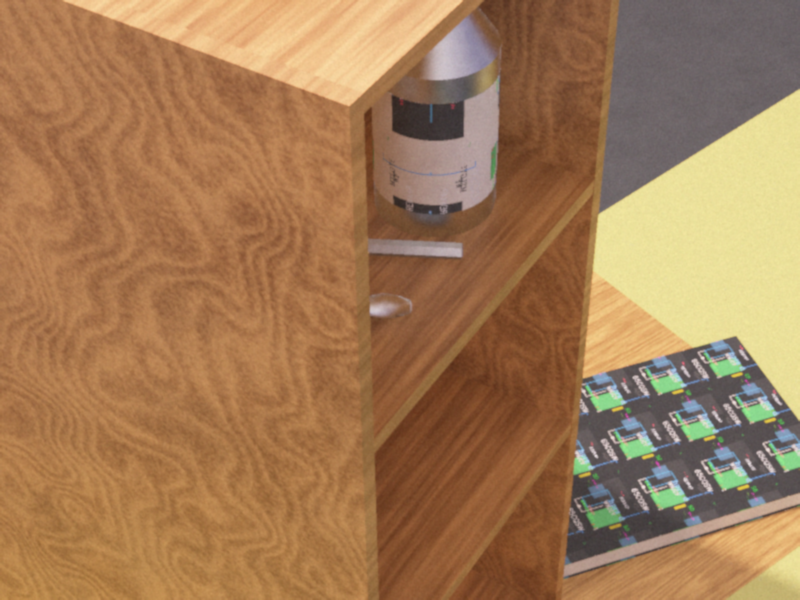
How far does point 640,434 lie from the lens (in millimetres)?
1210

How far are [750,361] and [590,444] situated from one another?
15.8cm

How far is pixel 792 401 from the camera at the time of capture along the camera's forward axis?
1256 millimetres

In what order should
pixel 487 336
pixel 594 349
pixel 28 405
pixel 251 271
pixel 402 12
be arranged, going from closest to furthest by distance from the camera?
1. pixel 402 12
2. pixel 251 271
3. pixel 28 405
4. pixel 487 336
5. pixel 594 349

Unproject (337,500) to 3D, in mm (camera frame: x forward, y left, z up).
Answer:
(743, 29, -92)

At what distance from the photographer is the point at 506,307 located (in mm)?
945

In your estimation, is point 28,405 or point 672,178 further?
point 672,178

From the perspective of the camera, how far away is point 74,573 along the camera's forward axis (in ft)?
3.105

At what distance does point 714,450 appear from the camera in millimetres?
1197

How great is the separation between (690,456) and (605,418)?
71 mm

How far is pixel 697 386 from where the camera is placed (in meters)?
1.245

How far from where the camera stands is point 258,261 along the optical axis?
2.186 feet

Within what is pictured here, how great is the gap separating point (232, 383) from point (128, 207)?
0.096 meters

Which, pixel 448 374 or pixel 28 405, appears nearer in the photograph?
pixel 28 405

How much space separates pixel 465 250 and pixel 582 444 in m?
0.429

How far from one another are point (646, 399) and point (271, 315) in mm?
607

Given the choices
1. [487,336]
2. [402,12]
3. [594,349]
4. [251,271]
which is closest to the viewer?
[402,12]

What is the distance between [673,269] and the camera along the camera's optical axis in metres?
1.369

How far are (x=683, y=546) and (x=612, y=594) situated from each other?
0.225 ft

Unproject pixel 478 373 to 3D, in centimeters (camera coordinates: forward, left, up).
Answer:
(99.5, -4.8, -4.5)

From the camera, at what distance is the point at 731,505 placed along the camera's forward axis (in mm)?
1159

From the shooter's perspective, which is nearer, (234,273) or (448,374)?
(234,273)

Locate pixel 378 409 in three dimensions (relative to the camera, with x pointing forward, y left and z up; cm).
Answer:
(72.9, 1.0, -4.9)
